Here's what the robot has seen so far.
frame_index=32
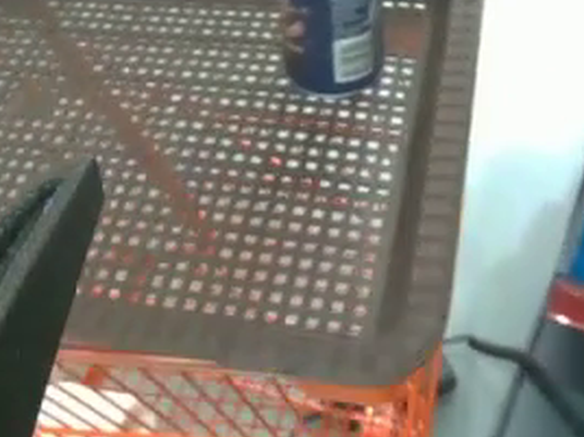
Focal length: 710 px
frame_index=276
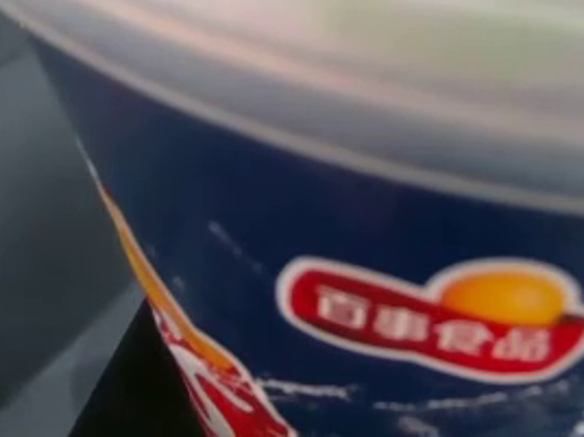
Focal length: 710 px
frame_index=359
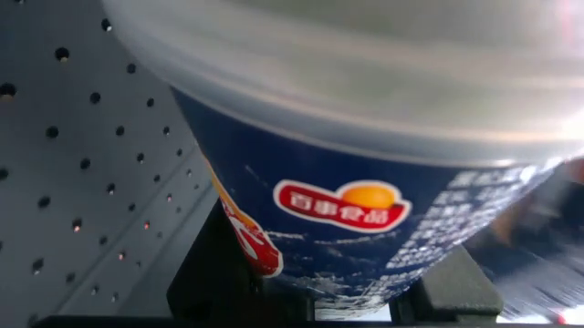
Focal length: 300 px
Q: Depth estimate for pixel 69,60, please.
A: around 131 millimetres
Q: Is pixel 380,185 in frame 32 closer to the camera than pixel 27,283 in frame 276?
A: no
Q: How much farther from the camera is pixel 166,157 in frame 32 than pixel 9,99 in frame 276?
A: 110 millimetres
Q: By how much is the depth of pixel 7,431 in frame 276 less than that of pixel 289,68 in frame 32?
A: 227 millimetres
